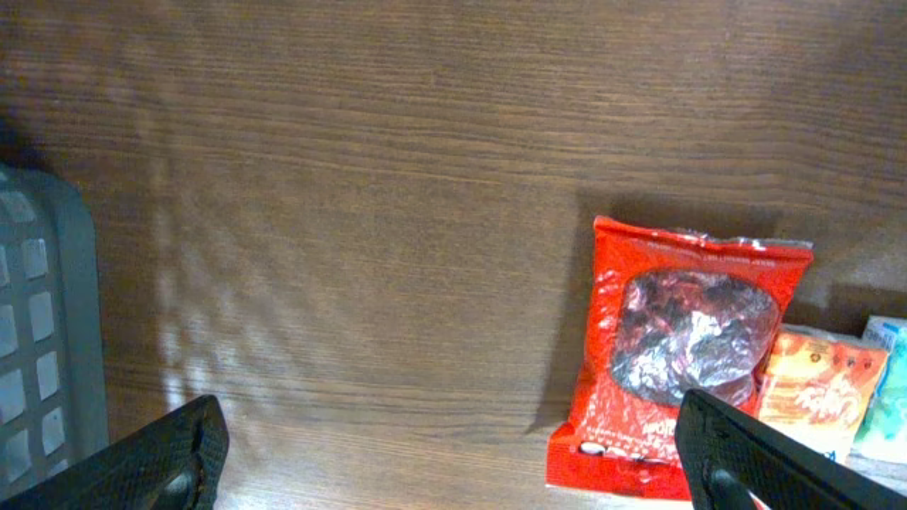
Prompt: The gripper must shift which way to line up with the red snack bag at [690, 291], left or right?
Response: right

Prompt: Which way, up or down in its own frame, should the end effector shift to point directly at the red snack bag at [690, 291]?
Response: down

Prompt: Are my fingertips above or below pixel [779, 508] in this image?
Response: above

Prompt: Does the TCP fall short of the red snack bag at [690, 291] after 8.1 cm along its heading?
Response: yes

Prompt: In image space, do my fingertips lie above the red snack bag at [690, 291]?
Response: no

